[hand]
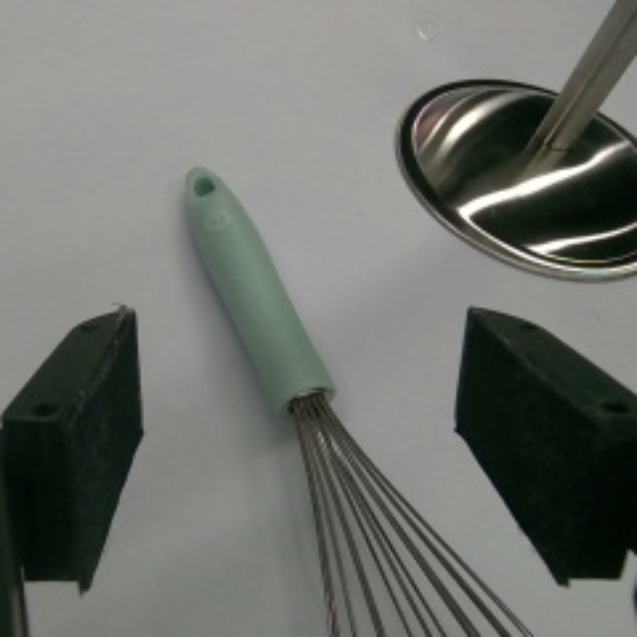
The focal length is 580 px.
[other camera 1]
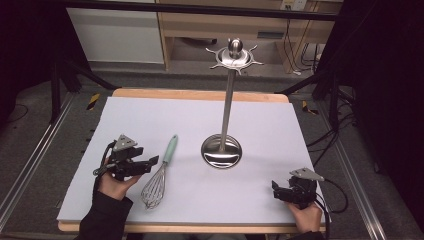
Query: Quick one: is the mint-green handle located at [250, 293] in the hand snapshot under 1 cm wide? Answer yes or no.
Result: No.
